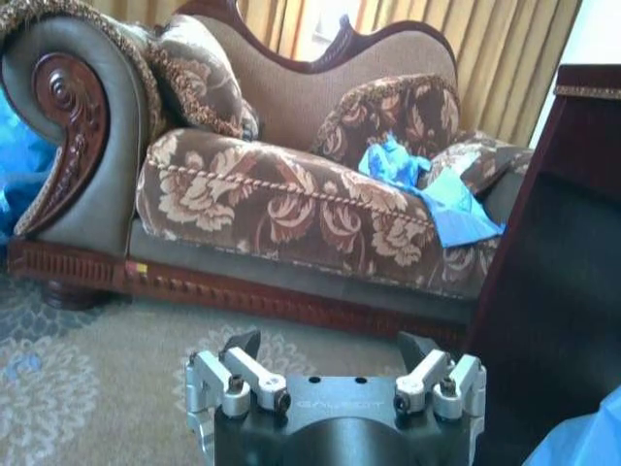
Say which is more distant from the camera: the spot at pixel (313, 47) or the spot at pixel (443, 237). The spot at pixel (313, 47)
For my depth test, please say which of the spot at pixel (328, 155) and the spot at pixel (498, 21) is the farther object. The spot at pixel (498, 21)
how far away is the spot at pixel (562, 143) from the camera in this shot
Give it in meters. Roughly 0.66 m
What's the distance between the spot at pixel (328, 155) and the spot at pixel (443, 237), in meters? Roughly 0.65 m
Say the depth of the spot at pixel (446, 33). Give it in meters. Roughly 2.51 m
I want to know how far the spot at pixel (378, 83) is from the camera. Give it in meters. Roughly 1.62 m
